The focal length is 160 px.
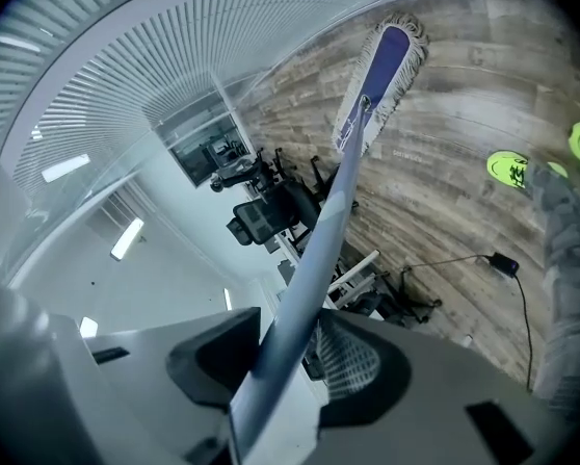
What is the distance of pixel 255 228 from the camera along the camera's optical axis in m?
1.798

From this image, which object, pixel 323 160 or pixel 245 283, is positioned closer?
pixel 323 160

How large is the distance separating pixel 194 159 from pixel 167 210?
5.289 feet

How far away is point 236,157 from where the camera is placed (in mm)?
4291

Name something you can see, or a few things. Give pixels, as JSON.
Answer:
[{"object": "pole", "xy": [304, 277]}]

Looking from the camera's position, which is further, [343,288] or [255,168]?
[343,288]

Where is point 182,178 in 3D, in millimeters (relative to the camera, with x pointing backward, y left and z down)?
(-3554, 2840, -1447)

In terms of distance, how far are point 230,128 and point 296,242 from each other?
4120 mm

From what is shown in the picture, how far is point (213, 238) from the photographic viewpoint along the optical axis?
15.505 feet

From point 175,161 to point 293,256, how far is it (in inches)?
152.60

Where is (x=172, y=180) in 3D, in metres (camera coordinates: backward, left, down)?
(-3.434, 3.090, -1.382)

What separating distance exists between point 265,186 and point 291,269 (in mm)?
1396

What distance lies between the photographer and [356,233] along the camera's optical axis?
1.893 metres

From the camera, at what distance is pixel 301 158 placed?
78.82 inches

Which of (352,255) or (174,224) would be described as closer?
(352,255)

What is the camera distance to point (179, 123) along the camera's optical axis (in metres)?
2.911

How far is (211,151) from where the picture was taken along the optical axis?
3.877 meters

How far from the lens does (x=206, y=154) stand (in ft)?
12.637
